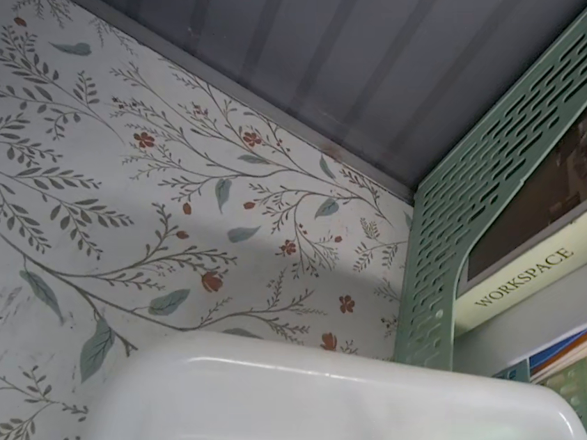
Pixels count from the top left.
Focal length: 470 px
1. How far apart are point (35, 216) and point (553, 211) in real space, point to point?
roughly 35.2 centimeters
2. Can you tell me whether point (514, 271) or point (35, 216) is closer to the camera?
Point (514, 271) is closer to the camera.
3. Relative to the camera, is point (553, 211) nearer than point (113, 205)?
yes
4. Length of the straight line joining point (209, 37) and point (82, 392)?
I get 32.7 centimeters.
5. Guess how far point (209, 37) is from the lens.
Point (209, 37) sits about 50.7 centimeters away.
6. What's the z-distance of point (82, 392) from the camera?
Maybe 32.9 centimeters.
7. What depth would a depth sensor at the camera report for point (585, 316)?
That's 26.5 centimeters.
